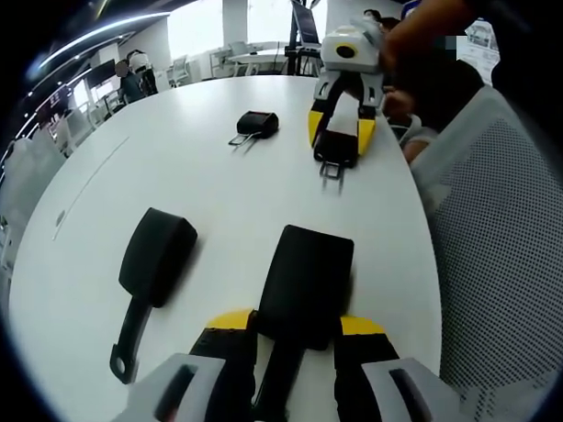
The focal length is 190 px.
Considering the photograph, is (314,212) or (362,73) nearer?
(314,212)

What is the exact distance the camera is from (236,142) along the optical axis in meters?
0.25

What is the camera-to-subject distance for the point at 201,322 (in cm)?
11.7

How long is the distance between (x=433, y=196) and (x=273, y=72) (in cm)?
246.1

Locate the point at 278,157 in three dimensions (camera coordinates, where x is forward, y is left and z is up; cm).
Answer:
(22.9, 0.4, 6.5)

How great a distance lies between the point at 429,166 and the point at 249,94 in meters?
0.42

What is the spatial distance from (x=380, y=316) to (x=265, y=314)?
0.279ft

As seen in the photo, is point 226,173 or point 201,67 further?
point 201,67

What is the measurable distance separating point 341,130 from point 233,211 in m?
0.21

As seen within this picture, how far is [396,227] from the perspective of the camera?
0.531 feet

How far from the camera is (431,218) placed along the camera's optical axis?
189 mm

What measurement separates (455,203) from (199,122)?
41.8cm

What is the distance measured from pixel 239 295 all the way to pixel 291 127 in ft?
0.80

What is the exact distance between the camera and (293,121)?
29.4 cm

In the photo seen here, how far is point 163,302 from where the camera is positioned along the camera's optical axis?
124 millimetres

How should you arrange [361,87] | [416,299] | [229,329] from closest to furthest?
[229,329] < [416,299] < [361,87]

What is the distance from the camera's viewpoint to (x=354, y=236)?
0.16 m

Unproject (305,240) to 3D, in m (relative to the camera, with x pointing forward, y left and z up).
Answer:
(0.124, -0.015, -0.019)

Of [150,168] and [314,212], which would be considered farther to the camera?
[150,168]

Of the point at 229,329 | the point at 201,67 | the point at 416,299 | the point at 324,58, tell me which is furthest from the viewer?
the point at 201,67

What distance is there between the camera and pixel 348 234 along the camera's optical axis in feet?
0.52

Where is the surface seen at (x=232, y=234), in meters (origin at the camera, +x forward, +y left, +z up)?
(0.163, 0.042, -0.020)

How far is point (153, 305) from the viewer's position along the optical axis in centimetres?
11.2
